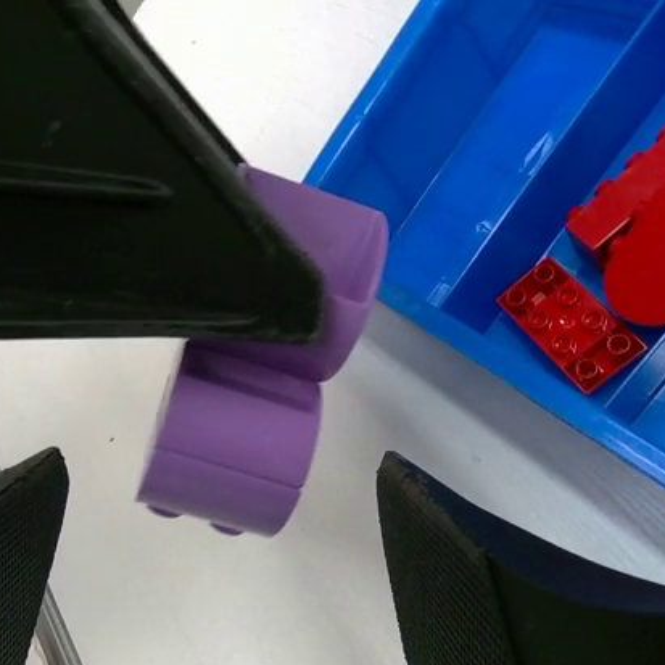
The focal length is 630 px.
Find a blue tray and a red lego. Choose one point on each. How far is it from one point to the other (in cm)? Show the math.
Blue tray: pixel (498, 108), depth ≈ 34.8 cm
Red lego: pixel (553, 306), depth ≈ 29.1 cm
Gap in the image plane ≈ 11.8 cm
Depth gap = 34.8 - 29.1 = 5.7 cm
Total distance = sqrt(gap in the image plane^2 + depth gap^2) = sqrt(11.8^2 + 5.7^2) = 13.1 cm
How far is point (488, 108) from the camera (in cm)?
35.1
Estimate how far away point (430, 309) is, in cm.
26.3
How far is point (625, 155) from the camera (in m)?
0.30
